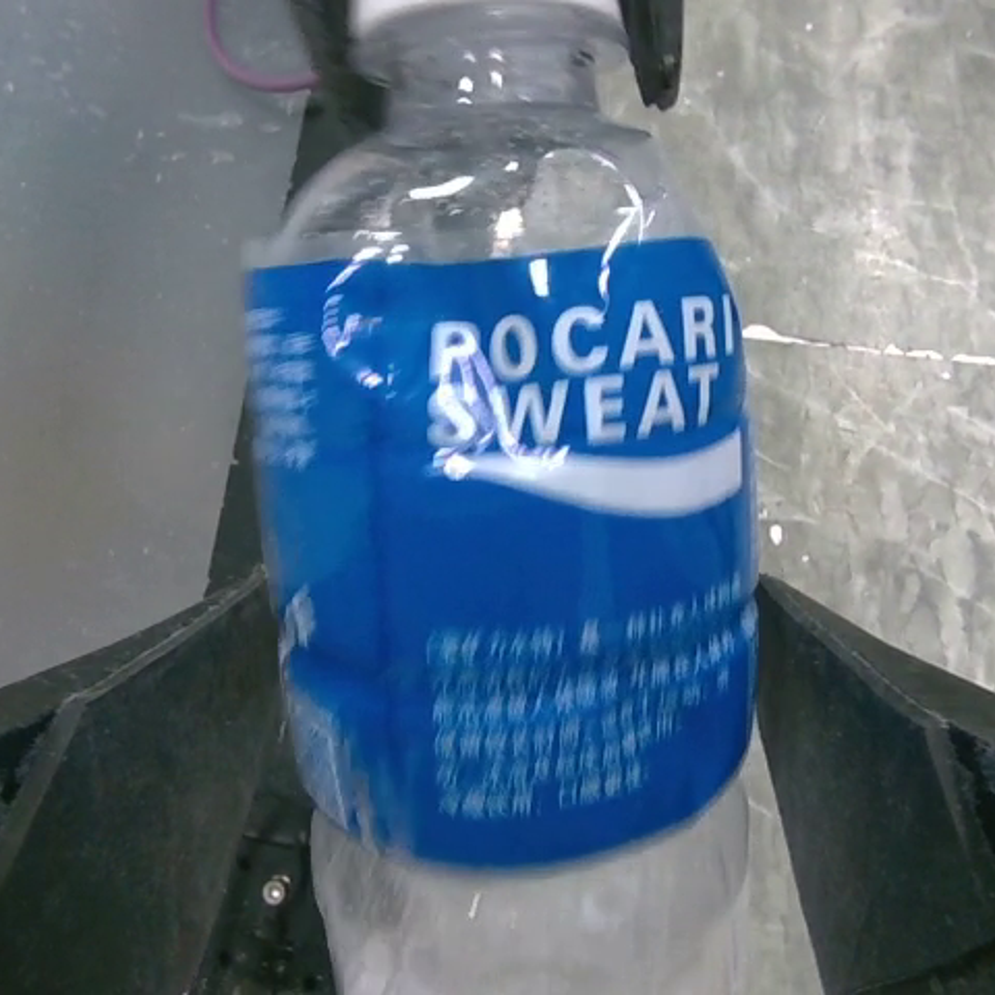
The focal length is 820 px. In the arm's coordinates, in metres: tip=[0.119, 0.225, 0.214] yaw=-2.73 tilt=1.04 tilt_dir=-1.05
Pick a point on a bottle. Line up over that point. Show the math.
Bottle: at (496, 347)
Where the gripper would land: (512, 594)
Error right in the picture ≈ 0.014 m
Error up in the picture ≈ 0.022 m
Picture right, in the arm's axes = (cos(yaw), sin(yaw)) = (cos(-2.73), sin(-2.73)) = (-0.916, -0.400)
Picture up, in the arm's axes = (-sin(yaw), cos(yaw)) = (0.400, -0.916)
Move = error right × picture right + error up × picture up = 0.014 × (-0.916, -0.400) + 0.022 × (0.400, -0.916) = (-0.004, -0.026) m
New position = tip + move = (0.119, 0.225) + (-0.004, -0.026) = (0.115, 0.199) m
Length of the move = √((-0.004)² + (-0.026)²) = 0.026 m
Lined up before the move (within 0.02 m)? 0.026 ≥ 0.02, so no
